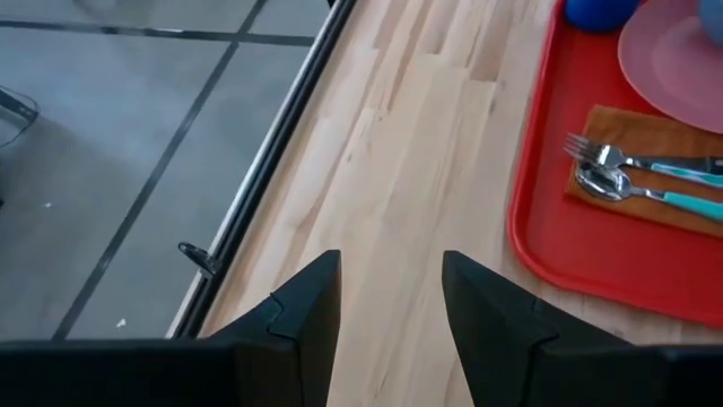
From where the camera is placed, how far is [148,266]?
5.266 ft

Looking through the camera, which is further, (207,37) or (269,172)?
(207,37)

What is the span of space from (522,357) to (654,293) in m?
0.383

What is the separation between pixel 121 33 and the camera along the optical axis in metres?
2.527

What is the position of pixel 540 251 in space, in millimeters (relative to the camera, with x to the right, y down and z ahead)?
(189, 48, 390)

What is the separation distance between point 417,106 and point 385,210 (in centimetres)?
16.5

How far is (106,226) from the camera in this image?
69.91 inches

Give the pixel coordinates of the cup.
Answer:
[606,11]

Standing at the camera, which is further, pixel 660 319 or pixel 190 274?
pixel 190 274

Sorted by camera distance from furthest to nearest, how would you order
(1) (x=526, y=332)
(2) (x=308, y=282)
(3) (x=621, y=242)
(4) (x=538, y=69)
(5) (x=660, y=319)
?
1. (4) (x=538, y=69)
2. (3) (x=621, y=242)
3. (5) (x=660, y=319)
4. (2) (x=308, y=282)
5. (1) (x=526, y=332)

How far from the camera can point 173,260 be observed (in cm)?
157.8

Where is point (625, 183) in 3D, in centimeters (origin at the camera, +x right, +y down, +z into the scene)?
(27.9, -2.5, 38.7)

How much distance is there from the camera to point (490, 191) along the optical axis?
0.437 m

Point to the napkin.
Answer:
(649, 170)

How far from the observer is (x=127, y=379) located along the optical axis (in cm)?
3.5

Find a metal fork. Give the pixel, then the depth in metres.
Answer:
(598, 153), 0.406 metres

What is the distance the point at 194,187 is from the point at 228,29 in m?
1.085

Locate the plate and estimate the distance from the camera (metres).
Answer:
[678, 57], 0.436 metres

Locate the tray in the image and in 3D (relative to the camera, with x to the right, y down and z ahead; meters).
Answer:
(565, 244), at (0.214, 0.040, 0.387)

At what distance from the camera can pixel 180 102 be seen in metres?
2.033

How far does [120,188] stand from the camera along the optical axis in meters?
1.869

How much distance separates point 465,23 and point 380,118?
208mm
